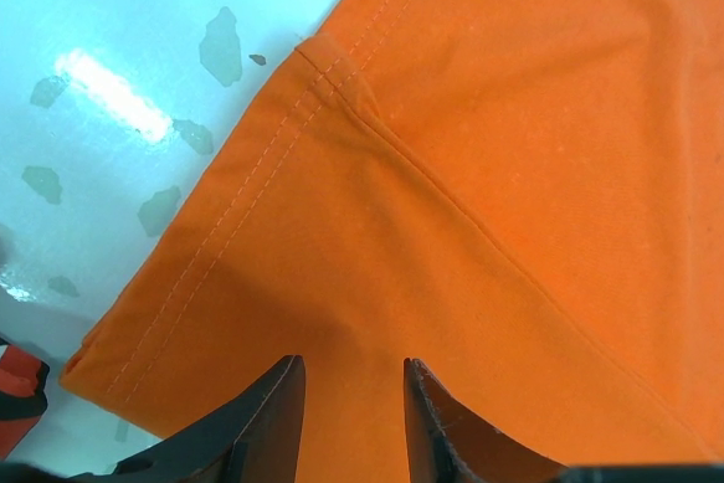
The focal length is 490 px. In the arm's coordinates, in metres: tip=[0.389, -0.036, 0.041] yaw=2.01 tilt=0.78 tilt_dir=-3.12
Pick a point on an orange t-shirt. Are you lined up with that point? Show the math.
Orange t-shirt: at (502, 185)
Spot straight below the gripper: (326, 345)
Gap right in the image ≈ 0.074 m
Gap up in the image ≈ 0.059 m
Image right, in the arm's axes = (cos(yaw), sin(yaw)) = (cos(2.01), sin(2.01)) = (-0.425, 0.905)
Image up, in the arm's axes = (-sin(yaw), cos(yaw)) = (-0.905, -0.425)
Move = gap right * image right + gap up * image up = 0.074 * (-0.425, 0.905) + 0.059 * (-0.905, -0.425) = (-0.085, 0.042) m
Target = tip + move = (0.389, -0.036) + (-0.085, 0.042) = (0.304, 0.006) m
Distance to move = sqrt((-0.085)^2 + 0.042^2) = 0.095 m
Lined up (within 0.02 m)? 0.095 >= 0.02, so no
